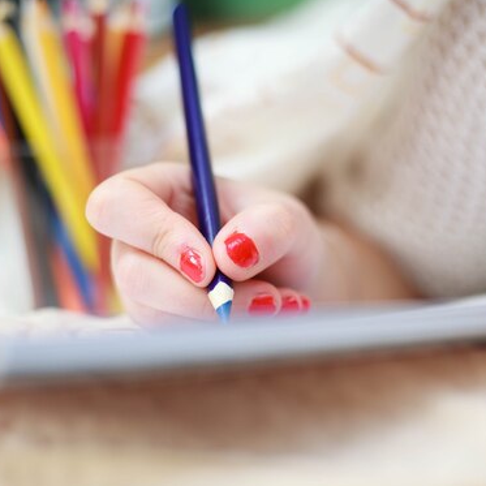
(1) Are the camera and the yellow pencil at (39, 130) separated by more than 10 inches? Answer in JSON.
Solution: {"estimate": true}
(2) Kindly provide the distance between the blue colored pencil at (200, 158) and the yellow pencil at (39, 130). [inches] Round it. Answer in JSON.
Solution: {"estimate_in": 7}
(3) What's the distance between point (190, 396) and point (59, 261)? [inches] Round it. Answer in JSON.
Solution: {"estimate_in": 10}
(4) What distance is the blue colored pencil at (200, 158) from the camera at? [inches] Round it. Answer in JSON.
Solution: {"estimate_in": 15}
